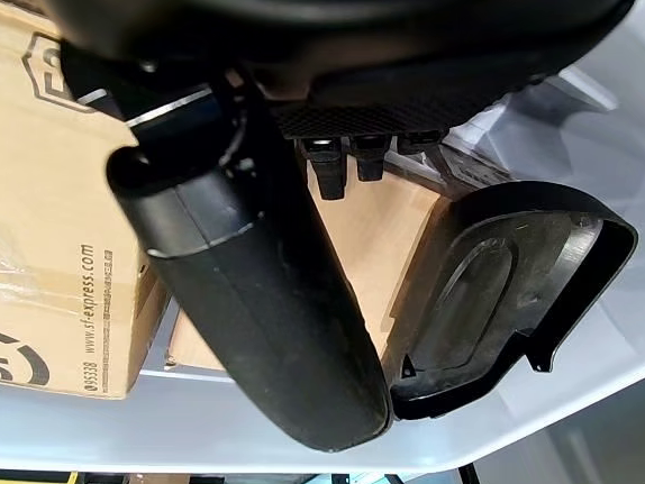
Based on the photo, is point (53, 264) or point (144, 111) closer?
point (144, 111)

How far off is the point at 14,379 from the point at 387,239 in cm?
27.3

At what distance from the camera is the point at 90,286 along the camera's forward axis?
190 mm

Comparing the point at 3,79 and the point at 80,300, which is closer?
the point at 3,79

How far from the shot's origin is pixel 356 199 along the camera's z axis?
0.209 meters

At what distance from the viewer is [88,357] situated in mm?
226

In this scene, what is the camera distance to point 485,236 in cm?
21.8

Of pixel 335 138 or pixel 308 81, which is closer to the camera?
pixel 308 81

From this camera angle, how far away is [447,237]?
213 millimetres

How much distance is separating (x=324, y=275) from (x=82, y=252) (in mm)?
167

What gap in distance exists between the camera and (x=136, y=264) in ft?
0.599

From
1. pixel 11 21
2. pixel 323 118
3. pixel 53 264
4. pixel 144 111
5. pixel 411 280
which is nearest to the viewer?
pixel 144 111

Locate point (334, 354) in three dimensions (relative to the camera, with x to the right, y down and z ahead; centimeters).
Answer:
(0.2, 2.1, 6.4)

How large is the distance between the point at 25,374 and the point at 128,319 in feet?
0.332

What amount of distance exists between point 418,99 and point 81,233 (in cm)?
17.0

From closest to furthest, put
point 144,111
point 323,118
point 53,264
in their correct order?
point 144,111
point 323,118
point 53,264

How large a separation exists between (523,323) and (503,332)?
0.72 inches

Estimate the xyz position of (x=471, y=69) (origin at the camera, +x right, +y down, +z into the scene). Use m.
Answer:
(0.025, -0.029, 0.057)

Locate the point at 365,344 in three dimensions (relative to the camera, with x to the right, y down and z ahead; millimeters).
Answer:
(9, 21, 70)

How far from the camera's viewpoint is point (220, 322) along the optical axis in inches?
2.34

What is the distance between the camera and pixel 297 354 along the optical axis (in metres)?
0.062

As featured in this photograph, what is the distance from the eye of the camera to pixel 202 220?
5.0cm

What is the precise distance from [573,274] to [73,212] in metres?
0.317
